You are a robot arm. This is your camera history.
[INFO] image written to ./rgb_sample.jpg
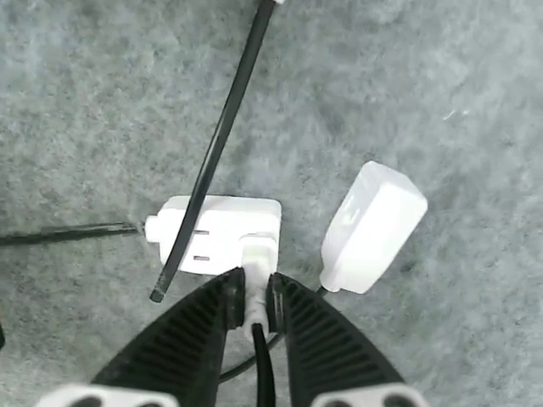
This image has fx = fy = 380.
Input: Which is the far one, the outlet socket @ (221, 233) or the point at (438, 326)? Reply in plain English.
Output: Looks like the point at (438, 326).
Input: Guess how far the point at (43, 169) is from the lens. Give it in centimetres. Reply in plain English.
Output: About 15.7 cm from the camera.
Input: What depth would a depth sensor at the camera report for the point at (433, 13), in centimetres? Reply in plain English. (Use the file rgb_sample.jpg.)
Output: It's roughly 14.3 cm from the lens.
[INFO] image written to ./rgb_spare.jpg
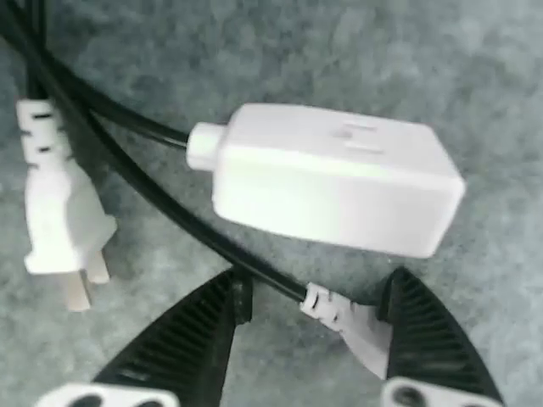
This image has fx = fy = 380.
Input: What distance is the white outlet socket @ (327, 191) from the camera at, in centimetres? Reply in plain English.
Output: Approximately 7.3 cm.
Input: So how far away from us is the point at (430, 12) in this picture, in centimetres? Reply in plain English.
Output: Approximately 8.6 cm.
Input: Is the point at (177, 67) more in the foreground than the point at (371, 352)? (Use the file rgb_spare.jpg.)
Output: Yes.
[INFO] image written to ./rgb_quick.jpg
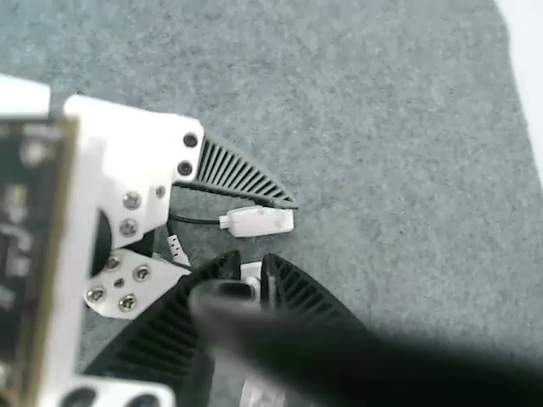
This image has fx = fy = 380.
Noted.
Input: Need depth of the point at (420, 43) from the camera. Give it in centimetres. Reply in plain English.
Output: 38.5 cm or so.
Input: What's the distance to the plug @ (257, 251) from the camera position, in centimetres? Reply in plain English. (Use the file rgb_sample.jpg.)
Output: Depth: 14.3 cm.
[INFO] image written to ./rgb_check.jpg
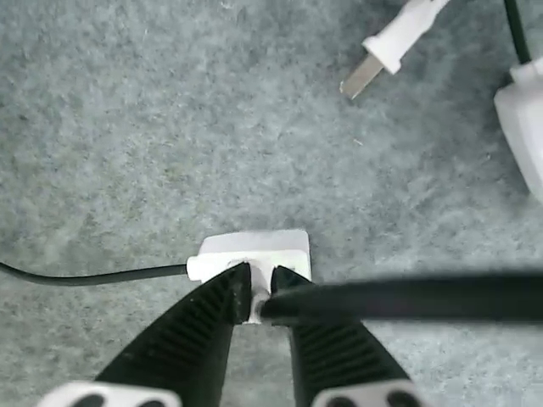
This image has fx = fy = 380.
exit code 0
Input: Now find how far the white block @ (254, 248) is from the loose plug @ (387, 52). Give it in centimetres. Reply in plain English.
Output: Best guess: 8.5 cm.
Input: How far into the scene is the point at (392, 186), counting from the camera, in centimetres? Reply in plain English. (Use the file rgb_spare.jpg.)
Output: The point at (392, 186) sits about 7.3 cm away.
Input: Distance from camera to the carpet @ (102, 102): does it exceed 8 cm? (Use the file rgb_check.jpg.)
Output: Yes.
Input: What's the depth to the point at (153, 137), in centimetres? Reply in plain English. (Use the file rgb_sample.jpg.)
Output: That's 15.5 cm.
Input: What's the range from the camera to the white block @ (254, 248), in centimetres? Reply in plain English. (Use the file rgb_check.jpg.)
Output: The white block @ (254, 248) sits about 15.2 cm away.
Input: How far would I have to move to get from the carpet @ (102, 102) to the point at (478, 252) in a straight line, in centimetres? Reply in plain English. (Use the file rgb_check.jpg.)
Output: Best guess: 17.7 cm.
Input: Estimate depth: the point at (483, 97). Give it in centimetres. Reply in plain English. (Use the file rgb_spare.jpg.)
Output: About 9.4 cm.
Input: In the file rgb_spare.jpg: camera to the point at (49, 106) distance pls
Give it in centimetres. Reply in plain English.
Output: I'd say 8.4 cm.
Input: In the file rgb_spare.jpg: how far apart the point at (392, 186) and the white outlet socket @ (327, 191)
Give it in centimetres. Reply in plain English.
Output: Somewhere around 1.2 cm.
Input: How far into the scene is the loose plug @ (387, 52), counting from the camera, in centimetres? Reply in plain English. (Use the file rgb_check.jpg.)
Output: I'd estimate 12.8 cm.
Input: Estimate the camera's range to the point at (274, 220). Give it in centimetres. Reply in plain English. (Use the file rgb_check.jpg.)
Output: That's 17.5 cm.
